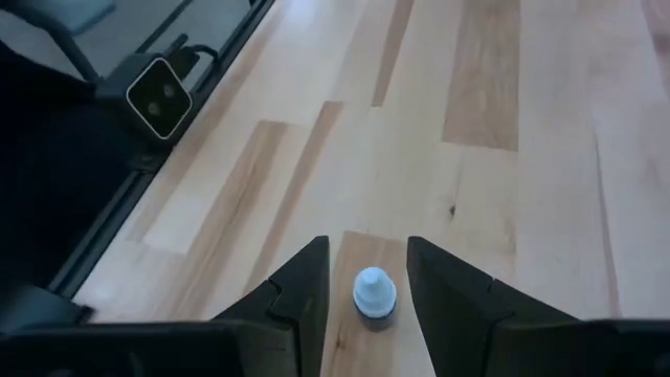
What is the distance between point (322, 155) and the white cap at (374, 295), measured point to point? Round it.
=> 12 centimetres
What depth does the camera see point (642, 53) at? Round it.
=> 24 centimetres
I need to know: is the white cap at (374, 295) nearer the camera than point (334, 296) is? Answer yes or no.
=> yes
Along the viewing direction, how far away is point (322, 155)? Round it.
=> 23 centimetres
